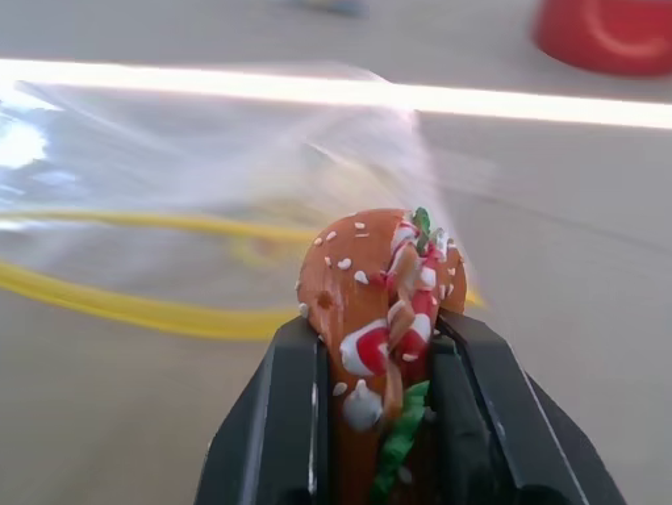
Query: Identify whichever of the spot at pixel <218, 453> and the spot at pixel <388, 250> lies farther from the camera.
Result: the spot at pixel <388, 250>
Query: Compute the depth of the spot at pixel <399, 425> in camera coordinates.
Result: 0.064 meters
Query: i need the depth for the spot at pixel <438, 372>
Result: 0.067 meters
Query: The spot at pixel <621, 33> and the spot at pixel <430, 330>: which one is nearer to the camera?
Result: the spot at pixel <430, 330>
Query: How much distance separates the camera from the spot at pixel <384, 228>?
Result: 0.088 meters
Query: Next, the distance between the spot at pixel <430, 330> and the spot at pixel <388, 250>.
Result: 0.015 meters
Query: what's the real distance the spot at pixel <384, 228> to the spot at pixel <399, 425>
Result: 0.035 meters
